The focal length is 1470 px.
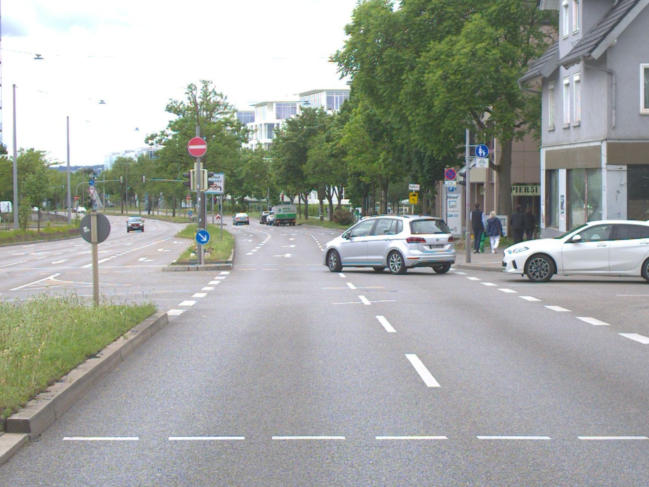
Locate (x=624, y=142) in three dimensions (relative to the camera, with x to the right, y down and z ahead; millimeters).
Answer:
(8896, -2967, 43568)

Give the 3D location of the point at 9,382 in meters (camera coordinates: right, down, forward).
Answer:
(-2.32, 1.01, 10.80)

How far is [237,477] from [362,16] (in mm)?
56137

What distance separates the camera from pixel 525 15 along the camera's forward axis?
59469 millimetres

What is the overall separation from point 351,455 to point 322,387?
363cm

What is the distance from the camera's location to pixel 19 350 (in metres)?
13.4

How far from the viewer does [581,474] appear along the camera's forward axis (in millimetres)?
8873

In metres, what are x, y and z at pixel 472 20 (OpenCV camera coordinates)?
(6.10, -9.08, 60.35)

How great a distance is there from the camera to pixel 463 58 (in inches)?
2321

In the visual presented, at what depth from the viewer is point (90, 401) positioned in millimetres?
11895

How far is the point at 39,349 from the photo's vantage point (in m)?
13.2

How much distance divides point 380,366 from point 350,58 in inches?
1937

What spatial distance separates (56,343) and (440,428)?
15.8 feet

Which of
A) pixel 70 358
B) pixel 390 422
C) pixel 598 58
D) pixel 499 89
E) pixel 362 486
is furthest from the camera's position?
pixel 499 89

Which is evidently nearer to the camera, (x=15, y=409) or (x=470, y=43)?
(x=15, y=409)

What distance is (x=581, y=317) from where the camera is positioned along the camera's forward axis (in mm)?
22287

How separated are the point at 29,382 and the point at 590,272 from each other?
2446 cm

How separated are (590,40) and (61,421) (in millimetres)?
39686

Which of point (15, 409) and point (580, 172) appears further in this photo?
point (580, 172)

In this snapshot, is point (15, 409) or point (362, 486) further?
point (15, 409)

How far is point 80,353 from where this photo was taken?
13.5 meters

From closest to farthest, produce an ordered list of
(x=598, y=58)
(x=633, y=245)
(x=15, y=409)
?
1. (x=15, y=409)
2. (x=633, y=245)
3. (x=598, y=58)

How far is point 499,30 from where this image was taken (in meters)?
58.3
